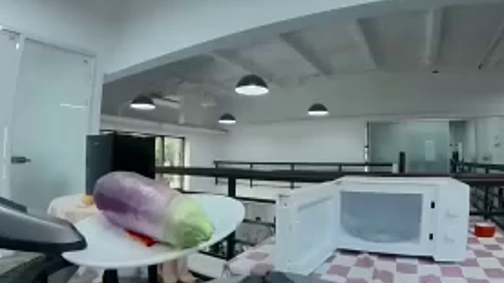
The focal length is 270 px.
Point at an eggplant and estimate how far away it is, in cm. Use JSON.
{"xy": [136, 201], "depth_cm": 20.0}
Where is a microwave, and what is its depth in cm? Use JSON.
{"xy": [367, 216], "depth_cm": 97.3}
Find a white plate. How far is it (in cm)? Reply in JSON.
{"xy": [112, 247], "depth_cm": 19.2}
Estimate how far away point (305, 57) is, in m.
6.105
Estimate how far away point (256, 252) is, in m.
0.954
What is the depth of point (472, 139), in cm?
585.5
